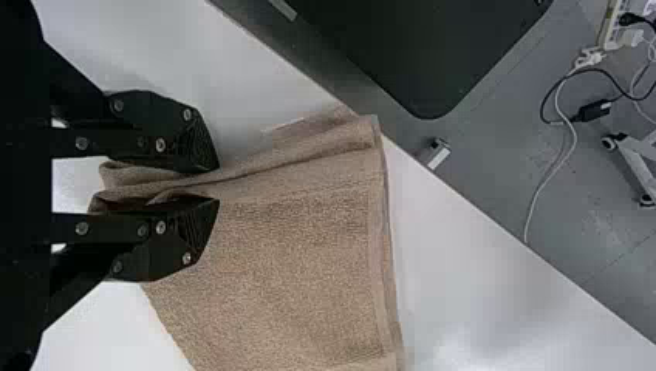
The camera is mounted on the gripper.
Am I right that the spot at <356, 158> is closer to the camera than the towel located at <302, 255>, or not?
Yes

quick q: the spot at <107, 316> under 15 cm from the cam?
No

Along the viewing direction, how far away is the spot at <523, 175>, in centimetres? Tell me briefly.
About 127.0 cm from the camera.

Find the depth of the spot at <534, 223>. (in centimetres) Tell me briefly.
Roughly 140.4 cm.

